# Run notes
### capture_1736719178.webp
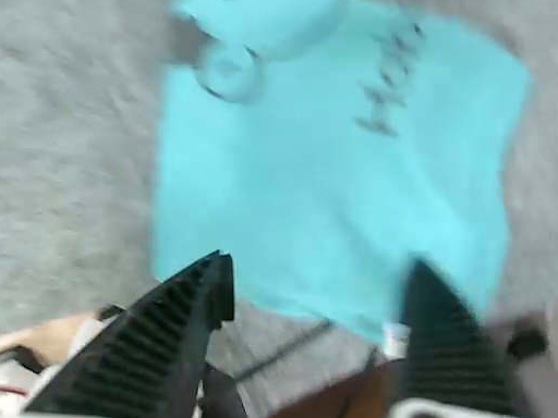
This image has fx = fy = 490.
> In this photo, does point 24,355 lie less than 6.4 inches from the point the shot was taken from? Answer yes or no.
No.
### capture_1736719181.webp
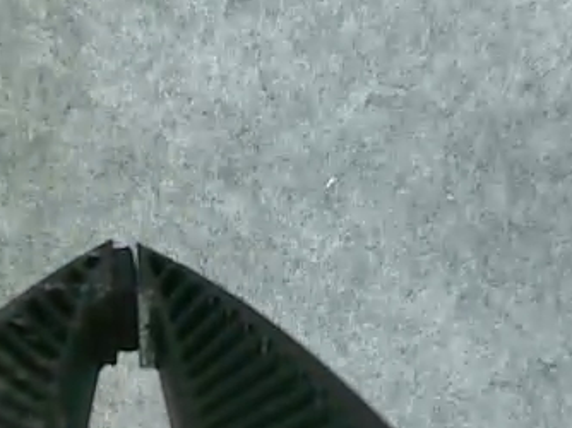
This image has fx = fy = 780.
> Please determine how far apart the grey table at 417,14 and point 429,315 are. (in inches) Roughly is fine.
4 inches.
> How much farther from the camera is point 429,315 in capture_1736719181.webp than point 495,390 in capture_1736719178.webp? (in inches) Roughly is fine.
7 inches.
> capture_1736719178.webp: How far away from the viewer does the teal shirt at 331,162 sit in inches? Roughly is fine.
9 inches.
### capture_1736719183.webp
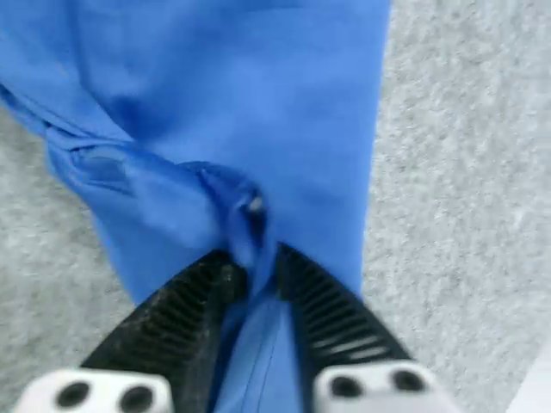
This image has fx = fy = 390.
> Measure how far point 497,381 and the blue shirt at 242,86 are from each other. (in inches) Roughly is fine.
14 inches.
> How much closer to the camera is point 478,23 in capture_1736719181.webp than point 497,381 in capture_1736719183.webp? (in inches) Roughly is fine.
4 inches.
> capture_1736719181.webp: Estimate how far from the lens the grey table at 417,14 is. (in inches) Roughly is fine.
10 inches.
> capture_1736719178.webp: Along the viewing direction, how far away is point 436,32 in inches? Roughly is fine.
9 inches.
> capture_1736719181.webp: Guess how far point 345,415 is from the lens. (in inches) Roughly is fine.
4 inches.
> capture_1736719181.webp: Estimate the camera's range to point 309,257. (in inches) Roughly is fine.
10 inches.
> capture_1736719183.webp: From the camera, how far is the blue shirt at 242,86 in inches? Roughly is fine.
6 inches.
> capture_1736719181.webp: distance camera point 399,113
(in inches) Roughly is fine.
10 inches.
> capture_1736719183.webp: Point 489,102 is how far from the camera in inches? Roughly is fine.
8 inches.
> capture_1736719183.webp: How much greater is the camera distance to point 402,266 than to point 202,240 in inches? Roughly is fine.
4 inches.
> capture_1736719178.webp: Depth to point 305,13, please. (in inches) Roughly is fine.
9 inches.
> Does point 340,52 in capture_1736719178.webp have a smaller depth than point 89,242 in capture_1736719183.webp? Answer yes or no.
No.
